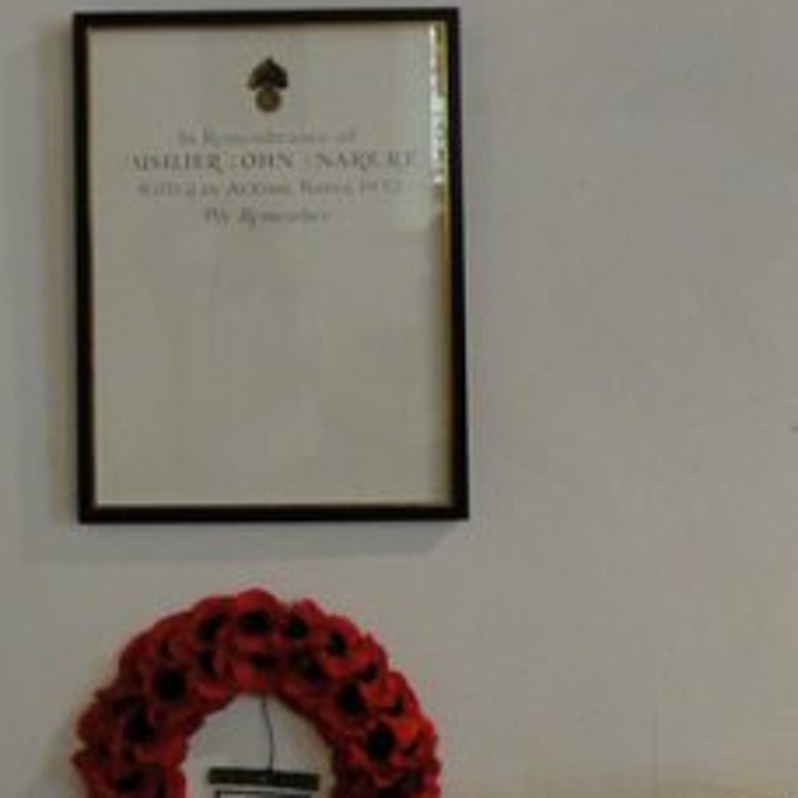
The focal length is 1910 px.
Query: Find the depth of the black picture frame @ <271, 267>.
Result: 1.99 meters
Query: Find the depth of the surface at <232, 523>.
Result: 1.98 meters
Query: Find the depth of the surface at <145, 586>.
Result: 1.98 meters
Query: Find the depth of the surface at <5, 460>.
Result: 1.99 meters
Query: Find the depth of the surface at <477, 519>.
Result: 1.97 meters
